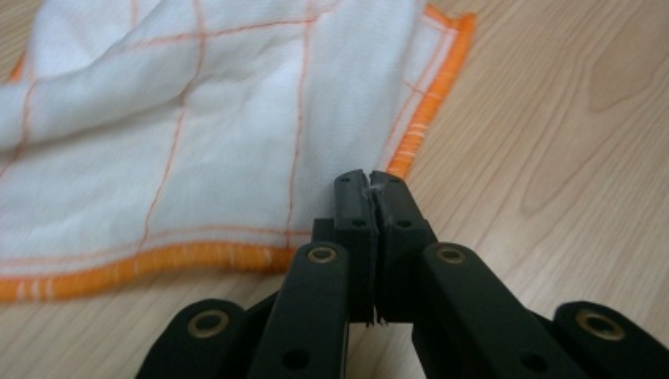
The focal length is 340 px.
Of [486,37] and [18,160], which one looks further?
[486,37]

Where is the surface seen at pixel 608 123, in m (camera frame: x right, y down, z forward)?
(0.109, -0.026, 0.135)

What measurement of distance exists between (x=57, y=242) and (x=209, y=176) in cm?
4.3

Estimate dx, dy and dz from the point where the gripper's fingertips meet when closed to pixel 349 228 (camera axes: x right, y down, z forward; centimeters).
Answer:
(-0.6, 0.1, -3.8)

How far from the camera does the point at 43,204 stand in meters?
0.095

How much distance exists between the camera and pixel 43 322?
97 mm

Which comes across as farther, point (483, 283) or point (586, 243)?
point (586, 243)

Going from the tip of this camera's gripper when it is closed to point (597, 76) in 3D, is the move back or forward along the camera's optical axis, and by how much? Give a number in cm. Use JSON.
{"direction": "forward", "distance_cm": 3.0}

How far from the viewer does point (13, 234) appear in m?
0.091

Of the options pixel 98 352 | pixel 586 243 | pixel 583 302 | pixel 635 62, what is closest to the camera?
pixel 583 302

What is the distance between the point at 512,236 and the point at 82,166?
0.136 metres

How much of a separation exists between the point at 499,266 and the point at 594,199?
0.046m

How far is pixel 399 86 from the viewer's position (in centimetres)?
12.3

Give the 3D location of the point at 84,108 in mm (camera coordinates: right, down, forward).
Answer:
(-75, -25, 102)

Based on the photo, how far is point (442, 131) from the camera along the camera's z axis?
12.9 cm

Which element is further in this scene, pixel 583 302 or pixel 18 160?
pixel 18 160

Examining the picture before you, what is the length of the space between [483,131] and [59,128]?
0.466ft

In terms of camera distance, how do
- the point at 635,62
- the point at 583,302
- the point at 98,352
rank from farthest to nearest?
the point at 635,62 > the point at 98,352 > the point at 583,302

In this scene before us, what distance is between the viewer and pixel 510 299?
0.191ft

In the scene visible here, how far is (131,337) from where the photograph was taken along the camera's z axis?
0.318 ft

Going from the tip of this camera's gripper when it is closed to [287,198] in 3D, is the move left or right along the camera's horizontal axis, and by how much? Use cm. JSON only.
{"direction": "left", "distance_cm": 2.3}

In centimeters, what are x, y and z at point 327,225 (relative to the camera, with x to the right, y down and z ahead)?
(-0.2, 0.9, 8.4)

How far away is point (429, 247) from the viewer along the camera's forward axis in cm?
7.3

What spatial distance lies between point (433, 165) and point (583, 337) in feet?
0.252

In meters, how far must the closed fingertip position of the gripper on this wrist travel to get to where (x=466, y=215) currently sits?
0.036

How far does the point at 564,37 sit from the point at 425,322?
15.0 centimetres

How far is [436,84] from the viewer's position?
131 mm
